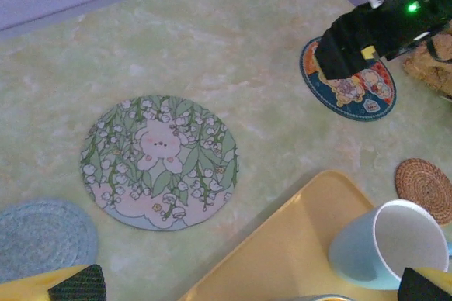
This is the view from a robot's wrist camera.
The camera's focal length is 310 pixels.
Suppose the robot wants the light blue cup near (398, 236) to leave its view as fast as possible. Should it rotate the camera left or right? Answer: Left
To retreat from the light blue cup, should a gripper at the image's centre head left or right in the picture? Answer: Left
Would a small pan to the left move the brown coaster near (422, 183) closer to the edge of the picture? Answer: Yes
